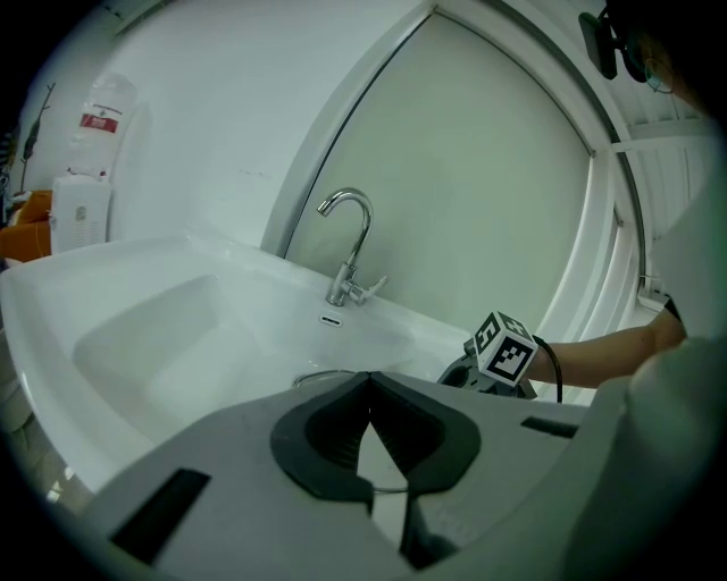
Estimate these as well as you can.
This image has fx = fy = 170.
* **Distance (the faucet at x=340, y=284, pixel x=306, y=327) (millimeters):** 131
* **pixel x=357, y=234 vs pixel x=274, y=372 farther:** pixel x=357, y=234
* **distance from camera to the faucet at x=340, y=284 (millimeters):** 417
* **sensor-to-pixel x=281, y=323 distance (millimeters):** 371
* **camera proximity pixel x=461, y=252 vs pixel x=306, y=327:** pixel x=306, y=327
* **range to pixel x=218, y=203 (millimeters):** 386
